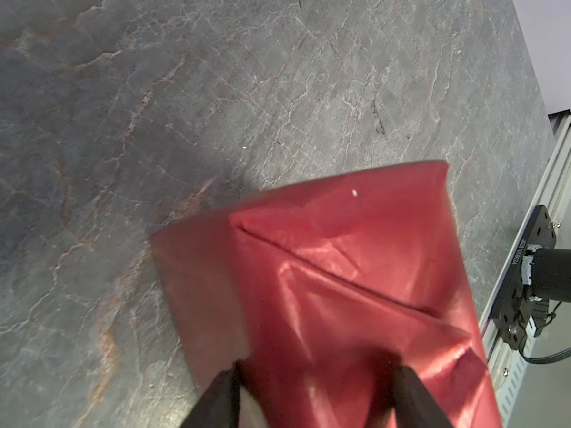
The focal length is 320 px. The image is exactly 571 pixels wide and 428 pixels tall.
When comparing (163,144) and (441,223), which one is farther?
(163,144)

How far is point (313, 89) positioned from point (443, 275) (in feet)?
0.585

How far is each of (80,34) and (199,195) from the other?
95 mm

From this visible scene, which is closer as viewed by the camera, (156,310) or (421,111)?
(156,310)

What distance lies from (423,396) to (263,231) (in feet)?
0.180

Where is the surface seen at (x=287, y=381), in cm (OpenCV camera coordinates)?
(0.1, 3.7, 7.7)

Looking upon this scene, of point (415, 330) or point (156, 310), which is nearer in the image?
point (415, 330)

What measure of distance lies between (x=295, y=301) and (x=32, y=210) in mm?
145

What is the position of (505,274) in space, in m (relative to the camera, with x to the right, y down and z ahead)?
(0.279, 0.071, 0.390)

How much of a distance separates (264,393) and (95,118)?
0.155 m

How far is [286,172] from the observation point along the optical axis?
8.96 inches

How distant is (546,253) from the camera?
1.286 feet

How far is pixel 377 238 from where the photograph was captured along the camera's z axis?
8.9 cm

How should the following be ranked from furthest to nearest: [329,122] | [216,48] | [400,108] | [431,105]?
[431,105] → [400,108] → [329,122] → [216,48]

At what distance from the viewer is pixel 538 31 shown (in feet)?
1.491

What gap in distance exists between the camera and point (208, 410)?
0.077 metres

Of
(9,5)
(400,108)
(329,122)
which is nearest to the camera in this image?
(9,5)

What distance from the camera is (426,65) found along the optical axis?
31.6 cm

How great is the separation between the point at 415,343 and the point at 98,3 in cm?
20.8

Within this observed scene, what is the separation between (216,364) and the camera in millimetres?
123

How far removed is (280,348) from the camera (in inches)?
3.00

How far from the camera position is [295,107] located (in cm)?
23.3

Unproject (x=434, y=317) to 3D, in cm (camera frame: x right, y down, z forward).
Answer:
(4.8, 3.1, 10.0)
